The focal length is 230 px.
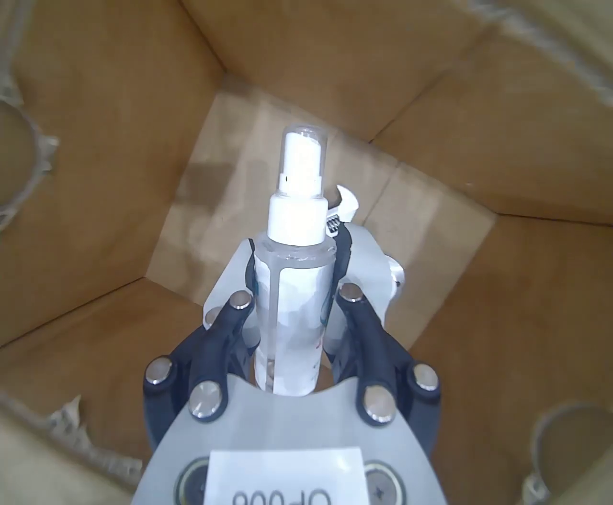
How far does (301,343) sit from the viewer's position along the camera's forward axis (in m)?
0.109

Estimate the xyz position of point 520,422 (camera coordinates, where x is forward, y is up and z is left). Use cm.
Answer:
(12.0, -10.6, -13.2)

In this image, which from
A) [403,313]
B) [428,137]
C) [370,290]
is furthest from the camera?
[403,313]

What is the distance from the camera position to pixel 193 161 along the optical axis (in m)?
0.223

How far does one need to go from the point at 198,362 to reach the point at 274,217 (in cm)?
6.2

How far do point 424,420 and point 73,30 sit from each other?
0.638 feet

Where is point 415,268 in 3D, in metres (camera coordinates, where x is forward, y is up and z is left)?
(0.228, -0.024, -0.117)

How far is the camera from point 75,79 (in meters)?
0.097

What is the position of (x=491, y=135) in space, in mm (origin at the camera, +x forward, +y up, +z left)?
(110, 56, -98)

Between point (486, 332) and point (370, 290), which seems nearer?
point (370, 290)

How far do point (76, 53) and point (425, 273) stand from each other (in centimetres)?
28.9

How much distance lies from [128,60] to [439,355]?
12.37 inches

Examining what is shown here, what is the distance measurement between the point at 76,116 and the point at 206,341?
0.428 feet

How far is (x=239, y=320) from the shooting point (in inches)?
3.11

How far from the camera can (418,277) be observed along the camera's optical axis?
0.229 m

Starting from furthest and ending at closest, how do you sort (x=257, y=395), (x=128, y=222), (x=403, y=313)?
1. (x=403, y=313)
2. (x=128, y=222)
3. (x=257, y=395)

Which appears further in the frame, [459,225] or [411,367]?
[459,225]

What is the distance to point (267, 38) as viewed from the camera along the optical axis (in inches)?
4.84

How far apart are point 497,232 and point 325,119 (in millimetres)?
189

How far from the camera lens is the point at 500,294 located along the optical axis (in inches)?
6.81

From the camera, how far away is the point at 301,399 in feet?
0.200

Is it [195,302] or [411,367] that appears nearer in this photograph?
[411,367]

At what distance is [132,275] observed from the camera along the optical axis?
22.2 centimetres
